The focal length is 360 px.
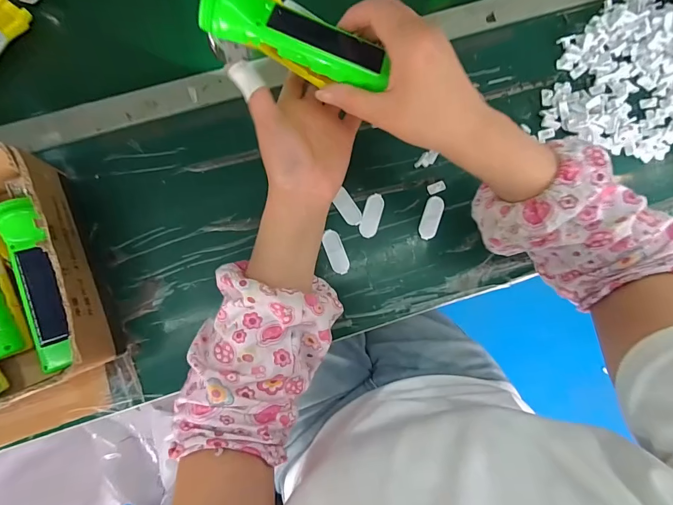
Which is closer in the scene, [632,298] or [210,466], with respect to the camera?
[210,466]

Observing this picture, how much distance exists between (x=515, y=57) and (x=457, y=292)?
0.298 metres

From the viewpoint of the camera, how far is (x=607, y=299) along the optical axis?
12.92 inches

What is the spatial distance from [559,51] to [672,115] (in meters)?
0.157

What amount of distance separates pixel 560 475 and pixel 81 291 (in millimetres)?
390

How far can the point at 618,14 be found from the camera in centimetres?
43.6

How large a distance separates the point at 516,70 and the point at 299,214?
13.48 inches

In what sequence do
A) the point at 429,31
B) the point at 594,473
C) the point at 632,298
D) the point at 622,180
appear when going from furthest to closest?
1. the point at 622,180
2. the point at 632,298
3. the point at 429,31
4. the point at 594,473

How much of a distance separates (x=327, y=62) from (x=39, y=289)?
33.1 cm

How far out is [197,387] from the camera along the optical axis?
30.5cm

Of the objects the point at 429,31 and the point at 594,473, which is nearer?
the point at 594,473

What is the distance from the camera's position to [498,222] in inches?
12.19

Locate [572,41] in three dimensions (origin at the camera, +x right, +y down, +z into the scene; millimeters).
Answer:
(289, -259, 437)

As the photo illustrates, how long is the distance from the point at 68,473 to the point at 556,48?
119.1 centimetres

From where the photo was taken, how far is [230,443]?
28.6cm

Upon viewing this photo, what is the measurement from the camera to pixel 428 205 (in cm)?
40.6

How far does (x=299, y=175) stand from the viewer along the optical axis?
0.291m

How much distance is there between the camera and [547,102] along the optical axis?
1.408 feet

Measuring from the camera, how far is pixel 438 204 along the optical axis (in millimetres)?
406

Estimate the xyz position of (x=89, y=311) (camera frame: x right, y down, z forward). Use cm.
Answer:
(-22.2, 5.3, 32.0)

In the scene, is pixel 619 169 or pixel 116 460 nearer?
pixel 619 169

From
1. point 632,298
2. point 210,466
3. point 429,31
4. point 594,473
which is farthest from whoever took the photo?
point 632,298

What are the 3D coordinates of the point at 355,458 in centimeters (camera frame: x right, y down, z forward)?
(1.5, 16.0, 27.7)
